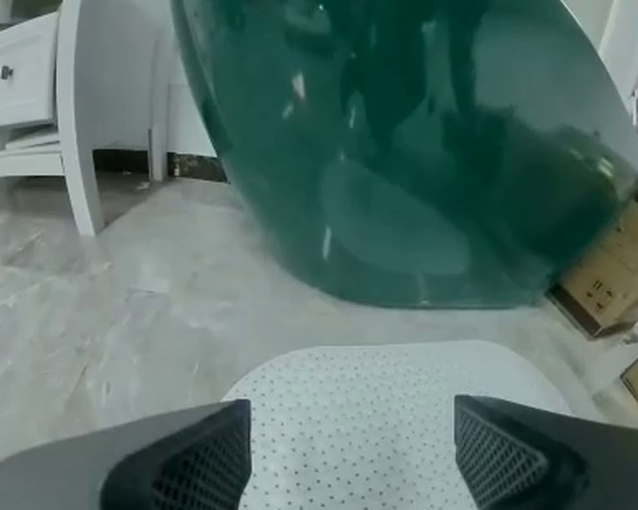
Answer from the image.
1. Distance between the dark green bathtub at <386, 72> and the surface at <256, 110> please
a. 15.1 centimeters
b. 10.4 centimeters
a
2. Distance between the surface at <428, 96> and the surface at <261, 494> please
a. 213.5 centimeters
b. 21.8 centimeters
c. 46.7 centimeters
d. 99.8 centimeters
c
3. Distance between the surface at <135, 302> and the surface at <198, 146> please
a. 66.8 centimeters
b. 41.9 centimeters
a
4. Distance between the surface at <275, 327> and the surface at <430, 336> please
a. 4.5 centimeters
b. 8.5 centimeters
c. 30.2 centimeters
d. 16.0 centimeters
c
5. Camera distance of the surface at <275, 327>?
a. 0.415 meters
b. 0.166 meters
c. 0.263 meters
a
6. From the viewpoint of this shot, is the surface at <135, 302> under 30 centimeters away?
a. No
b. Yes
a
